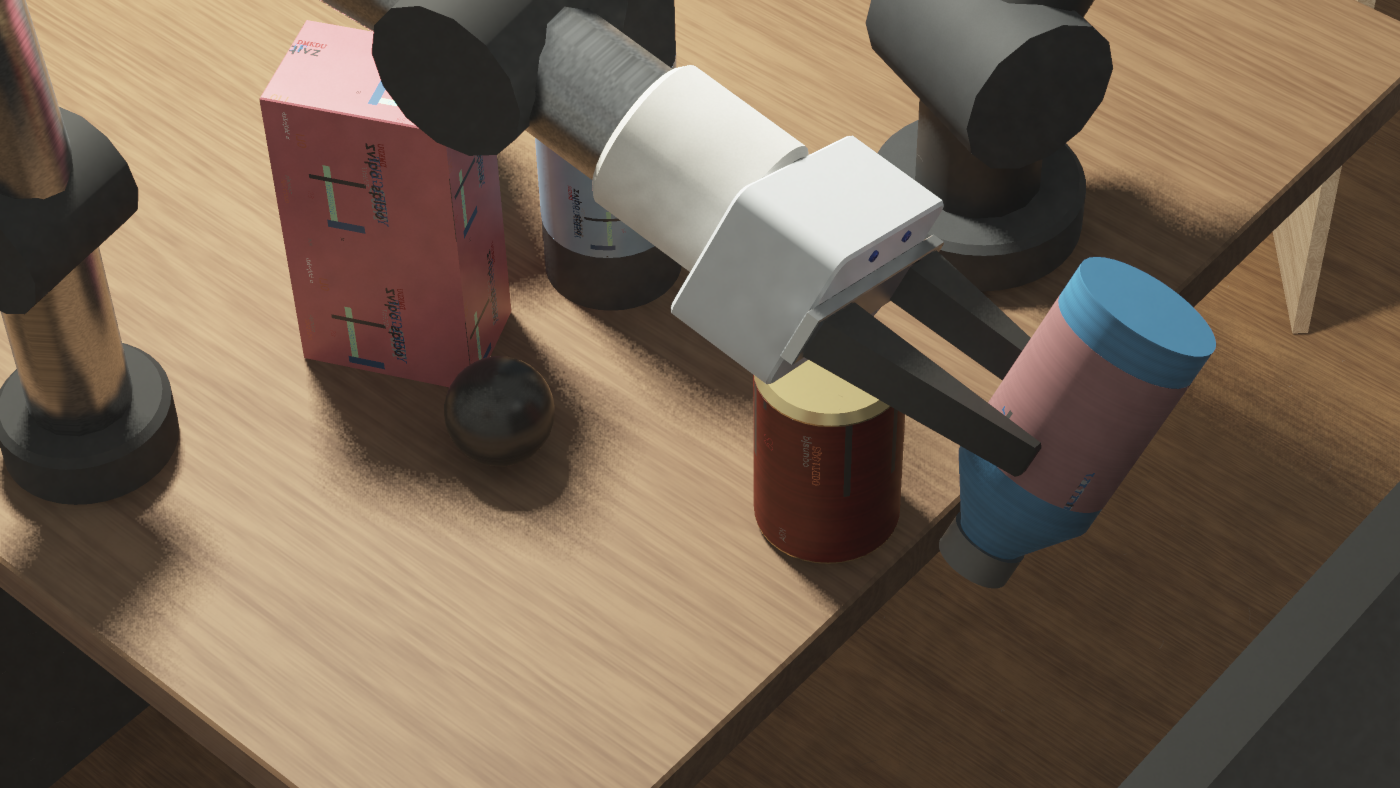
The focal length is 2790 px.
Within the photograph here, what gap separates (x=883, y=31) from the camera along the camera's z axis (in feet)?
4.83

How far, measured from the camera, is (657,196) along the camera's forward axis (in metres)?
1.04

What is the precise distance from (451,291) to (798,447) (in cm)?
21.2

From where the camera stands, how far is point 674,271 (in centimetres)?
152.9

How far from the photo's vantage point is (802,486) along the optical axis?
135.3cm

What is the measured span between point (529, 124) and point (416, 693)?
37.6 cm

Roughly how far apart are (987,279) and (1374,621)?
2.131 feet

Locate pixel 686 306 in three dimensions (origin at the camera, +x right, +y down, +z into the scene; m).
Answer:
(-0.005, -0.032, 1.024)

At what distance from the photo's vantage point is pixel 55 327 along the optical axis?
53.56 inches

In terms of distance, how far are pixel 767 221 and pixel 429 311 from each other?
0.47 metres

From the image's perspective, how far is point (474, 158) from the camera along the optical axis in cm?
140.2

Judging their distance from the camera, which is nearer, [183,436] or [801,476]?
[801,476]

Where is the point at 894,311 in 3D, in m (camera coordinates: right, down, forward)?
(0.106, -0.045, 1.517)

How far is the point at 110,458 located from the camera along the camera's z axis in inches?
55.52

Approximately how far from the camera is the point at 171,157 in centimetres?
161.2

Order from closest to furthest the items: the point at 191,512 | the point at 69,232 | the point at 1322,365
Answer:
1. the point at 69,232
2. the point at 191,512
3. the point at 1322,365

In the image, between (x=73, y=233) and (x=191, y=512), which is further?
(x=191, y=512)

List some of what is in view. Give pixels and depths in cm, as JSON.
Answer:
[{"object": "can", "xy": [825, 466], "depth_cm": 133.9}, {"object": "bottle", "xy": [1077, 415], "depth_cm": 100.0}]
